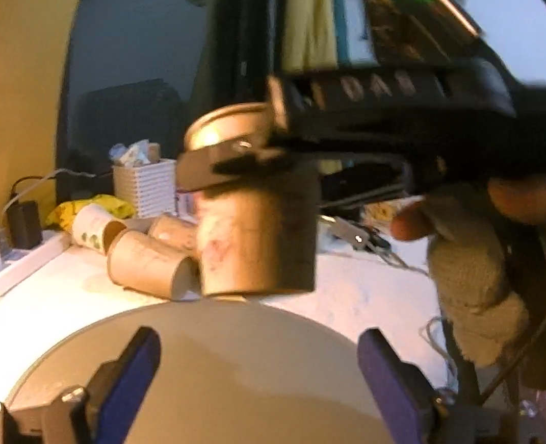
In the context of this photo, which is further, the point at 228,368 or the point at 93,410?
the point at 228,368

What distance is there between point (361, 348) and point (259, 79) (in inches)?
48.89

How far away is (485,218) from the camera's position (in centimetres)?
11.0

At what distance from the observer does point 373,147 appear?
110 mm

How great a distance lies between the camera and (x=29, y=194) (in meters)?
0.39

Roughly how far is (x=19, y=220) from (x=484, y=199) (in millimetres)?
520

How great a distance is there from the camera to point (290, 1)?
1.05 metres

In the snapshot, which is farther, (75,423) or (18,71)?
(18,71)

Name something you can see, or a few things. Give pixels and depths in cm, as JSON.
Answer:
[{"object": "white basket", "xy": [147, 188], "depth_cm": 54.5}, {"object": "power strip", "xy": [14, 254], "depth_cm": 34.2}, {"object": "round grey mat", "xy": [238, 433], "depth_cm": 17.2}]

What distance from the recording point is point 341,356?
259 millimetres

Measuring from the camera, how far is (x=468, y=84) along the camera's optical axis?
2.96 inches

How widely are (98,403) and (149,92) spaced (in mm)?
978

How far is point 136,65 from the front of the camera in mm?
784

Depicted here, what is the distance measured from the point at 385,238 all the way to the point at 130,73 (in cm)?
79.3

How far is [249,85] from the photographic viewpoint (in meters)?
1.17

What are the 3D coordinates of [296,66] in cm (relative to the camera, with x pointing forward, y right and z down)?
(113.1, 10.0, -61.6)

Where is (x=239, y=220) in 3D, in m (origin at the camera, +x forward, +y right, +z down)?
(0.130, -0.014, -0.001)

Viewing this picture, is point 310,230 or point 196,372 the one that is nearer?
point 310,230
